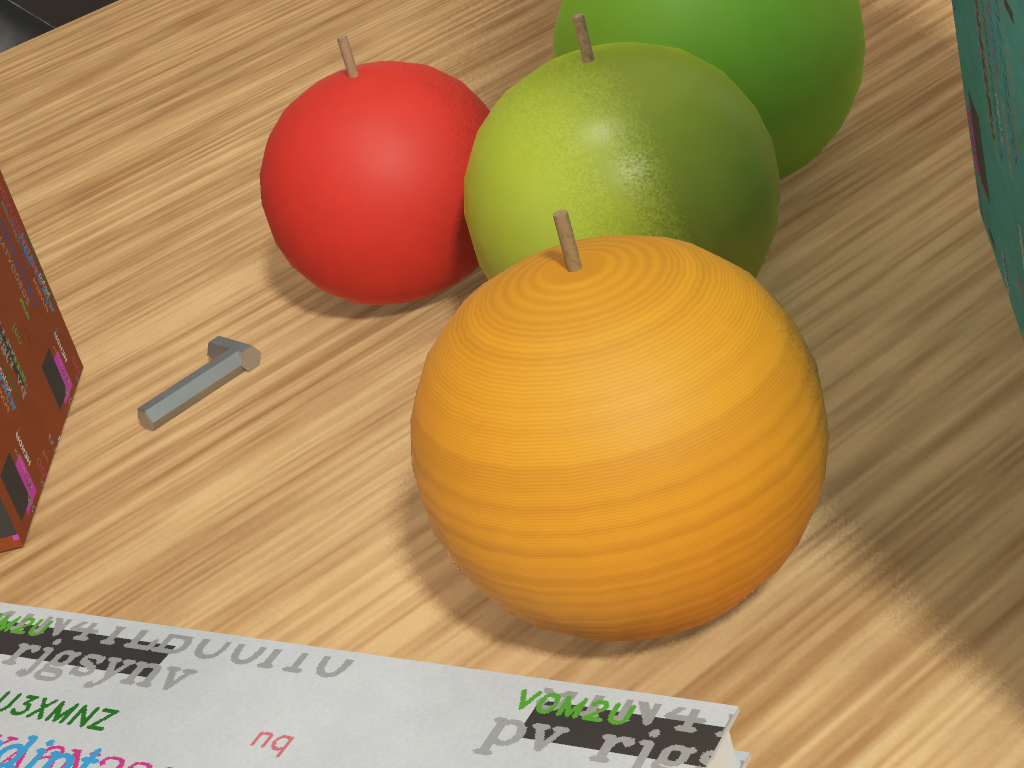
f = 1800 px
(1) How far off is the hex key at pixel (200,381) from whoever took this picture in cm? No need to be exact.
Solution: 43cm
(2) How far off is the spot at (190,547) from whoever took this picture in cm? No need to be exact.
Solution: 38cm
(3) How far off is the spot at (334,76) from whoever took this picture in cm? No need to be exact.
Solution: 44cm
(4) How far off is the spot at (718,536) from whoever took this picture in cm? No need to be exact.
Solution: 28cm
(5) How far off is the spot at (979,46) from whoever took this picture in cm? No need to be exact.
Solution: 35cm
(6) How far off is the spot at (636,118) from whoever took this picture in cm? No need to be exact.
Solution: 37cm
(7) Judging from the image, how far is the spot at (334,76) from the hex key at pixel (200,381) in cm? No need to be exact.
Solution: 8cm
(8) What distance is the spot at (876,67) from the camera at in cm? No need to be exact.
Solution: 51cm
